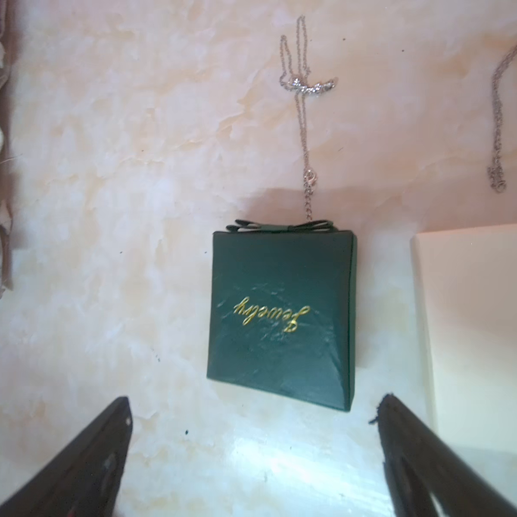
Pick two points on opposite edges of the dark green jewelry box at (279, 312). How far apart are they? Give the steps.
Real size ≈ 8.1 cm
Edges: (211, 310), (354, 316)
Apparent size = √((354 − 211)² + (316 − 310)²) = 143 px
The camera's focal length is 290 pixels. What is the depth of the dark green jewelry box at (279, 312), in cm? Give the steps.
Depth = focal length × real size / apparent size = 290 × 8.1 / 143 = 16.4 cm
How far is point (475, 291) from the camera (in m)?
0.13
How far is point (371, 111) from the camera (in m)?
0.18
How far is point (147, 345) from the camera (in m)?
0.24
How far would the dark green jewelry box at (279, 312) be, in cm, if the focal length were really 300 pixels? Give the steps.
Depth = focal length × real size / apparent size = 300 × 8.1 / 143 = 17.0 cm
